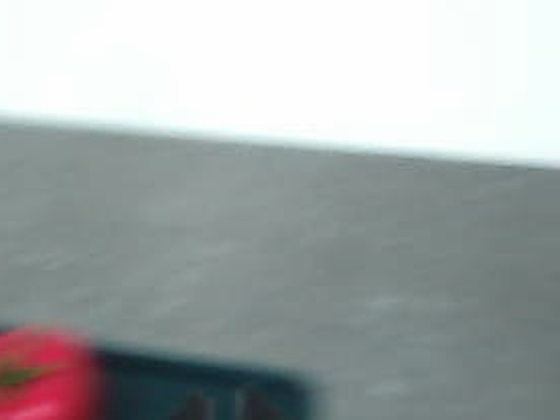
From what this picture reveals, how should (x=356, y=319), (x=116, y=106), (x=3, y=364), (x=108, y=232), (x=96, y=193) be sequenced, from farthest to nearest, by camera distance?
(x=116, y=106)
(x=96, y=193)
(x=108, y=232)
(x=356, y=319)
(x=3, y=364)

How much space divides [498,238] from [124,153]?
12.22 inches

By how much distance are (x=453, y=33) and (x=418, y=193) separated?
0.409ft

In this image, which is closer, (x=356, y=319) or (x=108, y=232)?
(x=356, y=319)

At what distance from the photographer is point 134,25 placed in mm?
750

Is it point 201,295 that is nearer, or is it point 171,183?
point 201,295

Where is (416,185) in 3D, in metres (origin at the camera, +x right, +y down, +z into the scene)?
(0.106, -0.019, 0.718)

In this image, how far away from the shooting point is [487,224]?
2.213 ft

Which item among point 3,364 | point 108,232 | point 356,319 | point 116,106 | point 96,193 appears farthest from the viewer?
point 116,106

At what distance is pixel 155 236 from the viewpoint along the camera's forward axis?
0.662 meters

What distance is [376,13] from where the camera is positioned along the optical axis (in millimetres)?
708

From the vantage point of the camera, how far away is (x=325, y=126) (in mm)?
767

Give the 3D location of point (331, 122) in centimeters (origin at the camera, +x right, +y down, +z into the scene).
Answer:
(4.3, -7.3, 76.4)

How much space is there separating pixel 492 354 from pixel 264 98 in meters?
0.306

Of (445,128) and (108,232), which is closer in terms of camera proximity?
(108,232)

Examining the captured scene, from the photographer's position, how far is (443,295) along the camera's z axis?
605 millimetres

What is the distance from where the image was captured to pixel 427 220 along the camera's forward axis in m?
0.680

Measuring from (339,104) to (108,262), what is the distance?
24.1 cm

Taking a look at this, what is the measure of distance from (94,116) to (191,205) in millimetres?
166

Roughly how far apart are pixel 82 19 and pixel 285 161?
0.208 m

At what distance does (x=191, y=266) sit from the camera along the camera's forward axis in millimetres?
630

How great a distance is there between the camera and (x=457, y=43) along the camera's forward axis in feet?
2.324

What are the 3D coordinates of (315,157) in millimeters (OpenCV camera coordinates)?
(29, -44, 759)
